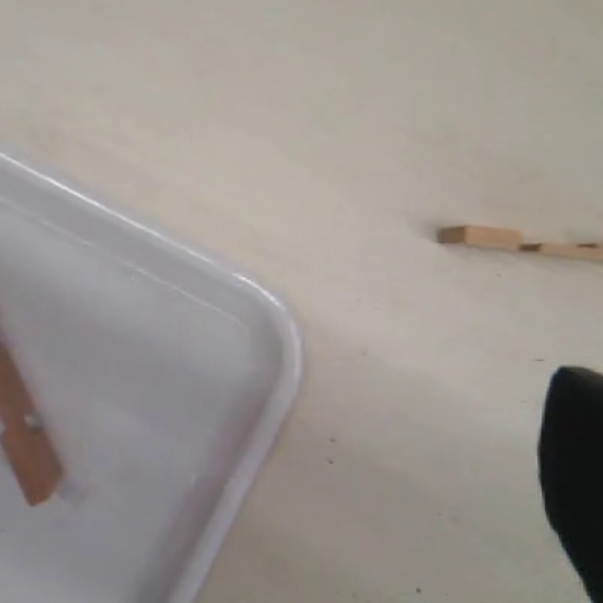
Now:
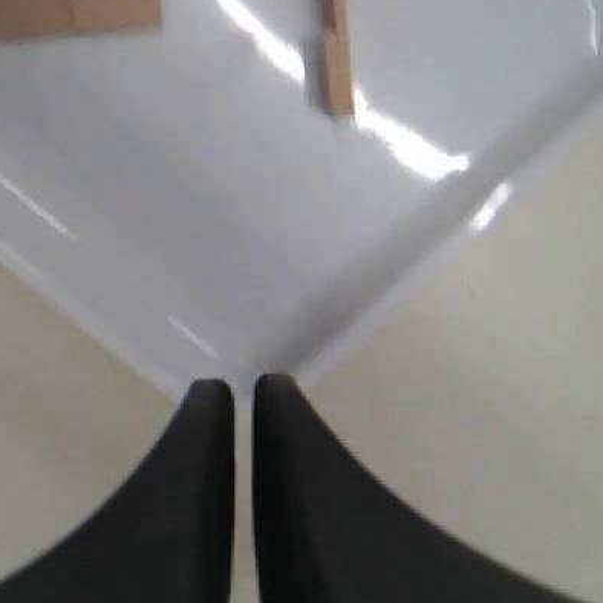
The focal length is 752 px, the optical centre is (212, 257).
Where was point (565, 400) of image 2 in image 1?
out of view
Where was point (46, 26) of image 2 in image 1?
out of view
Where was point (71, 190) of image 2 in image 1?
out of view
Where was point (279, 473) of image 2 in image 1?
on the gripper
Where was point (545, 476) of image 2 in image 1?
out of view
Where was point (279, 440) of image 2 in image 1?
on the gripper
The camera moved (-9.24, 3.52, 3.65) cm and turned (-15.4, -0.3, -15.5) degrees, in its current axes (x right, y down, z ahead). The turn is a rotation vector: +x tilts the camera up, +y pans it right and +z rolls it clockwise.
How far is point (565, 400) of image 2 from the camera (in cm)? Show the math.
Same point in image 1: out of view, so can't triangulate
Depth ≈ 26.2 cm
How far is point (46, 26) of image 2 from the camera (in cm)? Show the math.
Same point in image 1: out of view, so can't triangulate
Depth ≈ 22.3 cm
